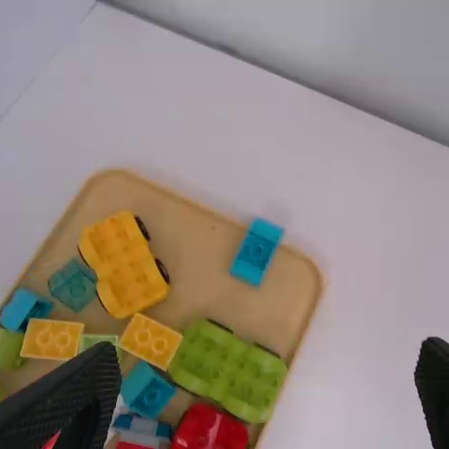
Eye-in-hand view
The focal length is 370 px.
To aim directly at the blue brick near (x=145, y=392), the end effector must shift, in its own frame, down.
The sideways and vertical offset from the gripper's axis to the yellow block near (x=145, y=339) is 11 cm left and 16 cm down.
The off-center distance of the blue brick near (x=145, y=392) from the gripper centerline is 10 cm left.
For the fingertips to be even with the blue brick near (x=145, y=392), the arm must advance 14 cm.
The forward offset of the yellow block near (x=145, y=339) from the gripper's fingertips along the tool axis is 17 cm.
